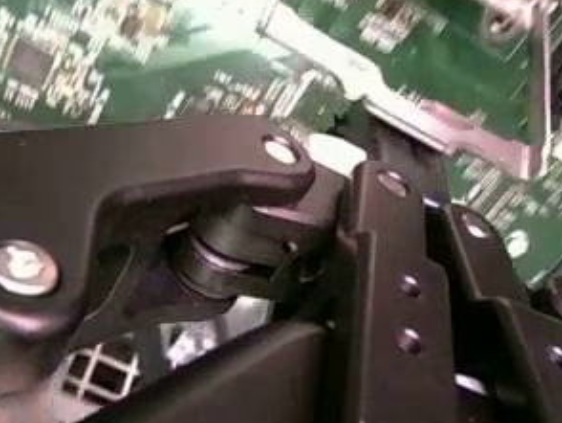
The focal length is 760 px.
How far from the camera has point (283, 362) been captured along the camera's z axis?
0.086m

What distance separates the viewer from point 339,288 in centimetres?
9.9

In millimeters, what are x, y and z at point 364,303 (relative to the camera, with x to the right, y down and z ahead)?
(10, 11, 89)

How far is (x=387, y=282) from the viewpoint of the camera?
96mm

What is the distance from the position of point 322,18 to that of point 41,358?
14.0cm

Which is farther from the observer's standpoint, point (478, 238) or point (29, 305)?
point (478, 238)

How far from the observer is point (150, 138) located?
0.106 m

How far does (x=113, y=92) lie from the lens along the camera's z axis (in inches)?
8.34

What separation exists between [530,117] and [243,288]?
109 millimetres

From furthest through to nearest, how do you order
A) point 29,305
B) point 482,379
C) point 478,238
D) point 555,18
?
point 555,18, point 478,238, point 482,379, point 29,305

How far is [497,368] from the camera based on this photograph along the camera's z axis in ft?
0.320

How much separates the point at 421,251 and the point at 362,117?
5.2 cm

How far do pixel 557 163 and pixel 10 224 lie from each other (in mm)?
171

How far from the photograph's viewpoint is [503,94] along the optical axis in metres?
0.202

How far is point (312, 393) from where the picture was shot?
0.083 meters

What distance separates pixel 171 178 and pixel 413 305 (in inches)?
1.39

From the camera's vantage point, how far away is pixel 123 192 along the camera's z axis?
3.67 inches

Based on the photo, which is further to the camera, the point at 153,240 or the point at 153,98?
the point at 153,98

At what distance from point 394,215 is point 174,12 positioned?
4.24 inches

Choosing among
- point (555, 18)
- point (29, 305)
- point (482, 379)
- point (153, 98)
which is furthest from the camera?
point (153, 98)

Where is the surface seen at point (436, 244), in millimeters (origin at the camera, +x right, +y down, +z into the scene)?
(26, 5, 126)

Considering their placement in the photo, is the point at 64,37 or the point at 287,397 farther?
the point at 64,37

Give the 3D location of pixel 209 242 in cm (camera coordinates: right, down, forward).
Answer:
(-1.1, 0.5, 11.5)
